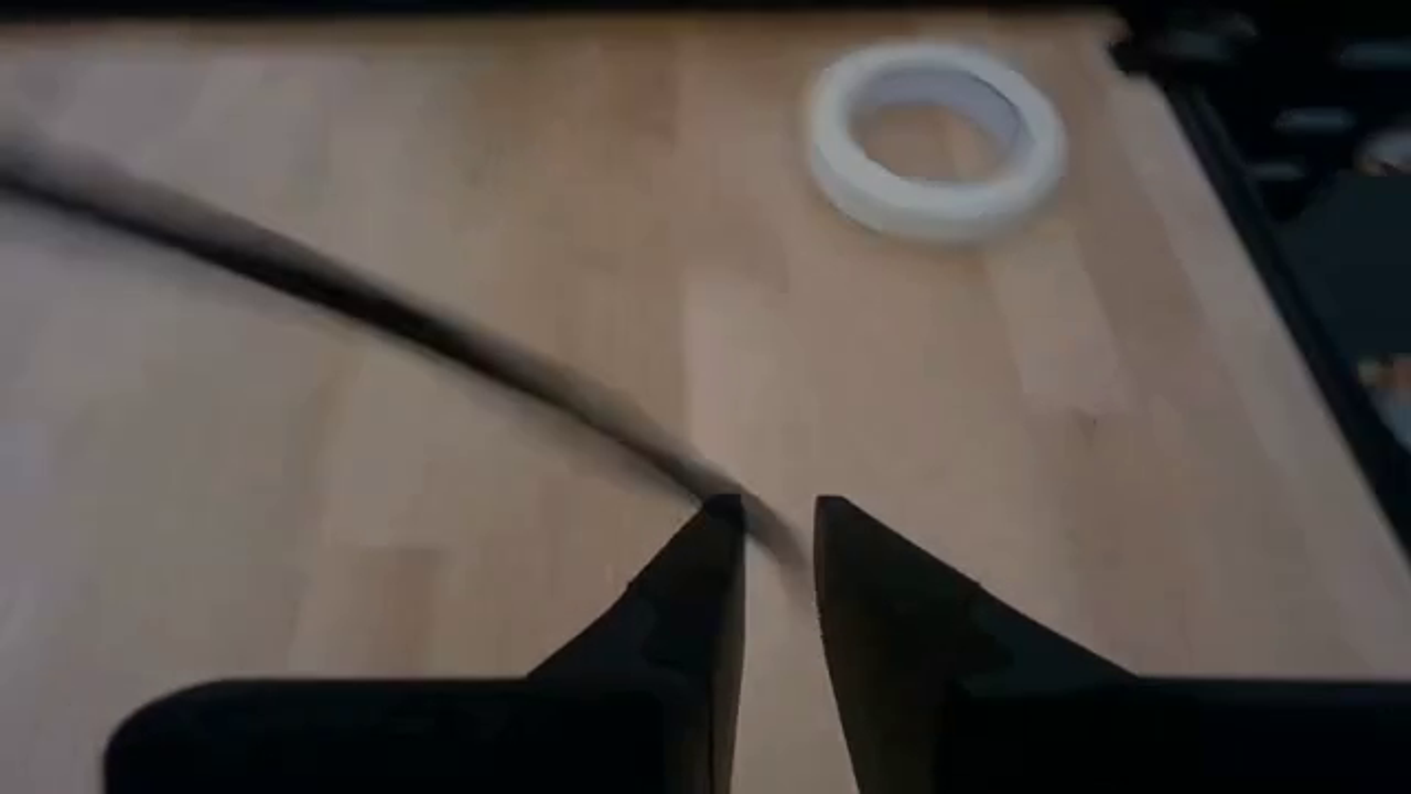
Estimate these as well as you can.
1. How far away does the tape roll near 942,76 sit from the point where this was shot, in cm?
33.9 cm
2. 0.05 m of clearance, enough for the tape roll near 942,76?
nope
